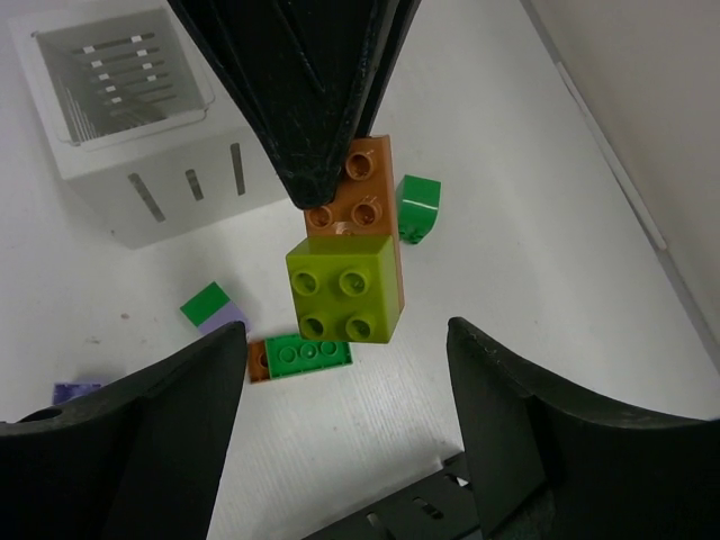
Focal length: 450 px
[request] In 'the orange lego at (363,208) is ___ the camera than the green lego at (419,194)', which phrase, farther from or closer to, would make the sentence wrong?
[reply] Farther from
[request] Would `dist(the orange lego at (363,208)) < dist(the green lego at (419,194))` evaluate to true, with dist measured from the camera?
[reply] Yes
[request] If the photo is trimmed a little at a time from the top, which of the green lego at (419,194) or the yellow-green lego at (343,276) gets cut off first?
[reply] The green lego
